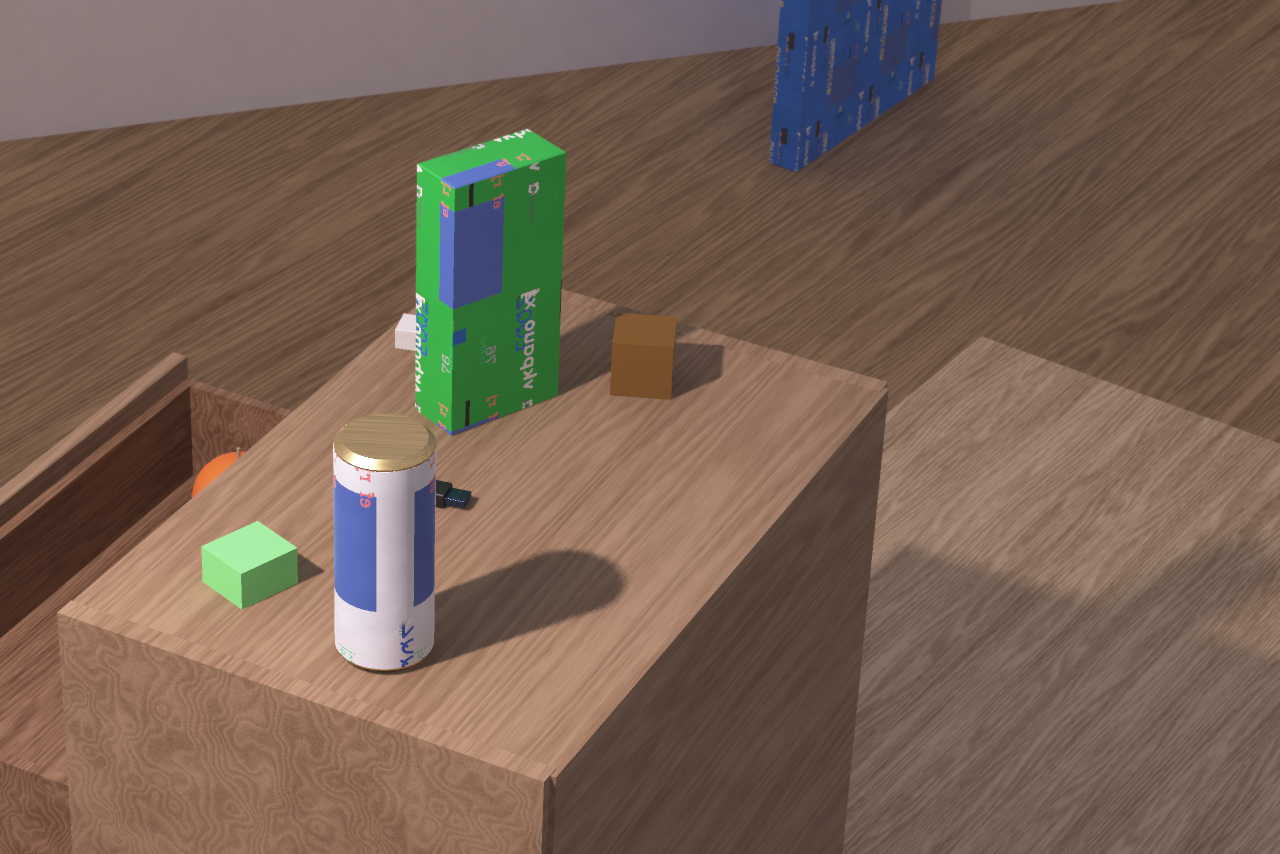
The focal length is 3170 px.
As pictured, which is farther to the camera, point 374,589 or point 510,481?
point 510,481

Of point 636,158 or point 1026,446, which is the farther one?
point 636,158

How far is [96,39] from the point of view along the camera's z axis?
194.04 inches

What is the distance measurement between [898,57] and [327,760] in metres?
3.609

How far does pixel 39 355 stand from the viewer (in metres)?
4.416

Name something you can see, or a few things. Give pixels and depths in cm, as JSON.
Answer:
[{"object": "cube", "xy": [643, 356], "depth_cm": 191.9}, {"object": "box", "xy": [488, 280], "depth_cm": 184.9}]

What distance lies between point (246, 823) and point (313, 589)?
0.132 m

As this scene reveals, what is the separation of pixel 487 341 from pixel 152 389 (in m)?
0.379

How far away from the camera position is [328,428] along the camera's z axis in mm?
1889

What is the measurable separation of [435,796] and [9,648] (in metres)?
0.498

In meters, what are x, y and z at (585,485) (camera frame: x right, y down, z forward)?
(-0.032, 0.034, 1.848)

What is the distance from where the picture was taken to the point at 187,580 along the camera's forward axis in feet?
5.738

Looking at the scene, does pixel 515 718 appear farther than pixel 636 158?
No

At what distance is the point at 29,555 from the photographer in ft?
6.757

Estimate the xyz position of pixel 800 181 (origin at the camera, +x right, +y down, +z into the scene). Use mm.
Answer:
(251, -384, 4963)

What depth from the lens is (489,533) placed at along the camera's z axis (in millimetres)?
1801

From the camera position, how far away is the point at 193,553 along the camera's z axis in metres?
1.772

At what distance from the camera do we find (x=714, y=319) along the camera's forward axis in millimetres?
4584
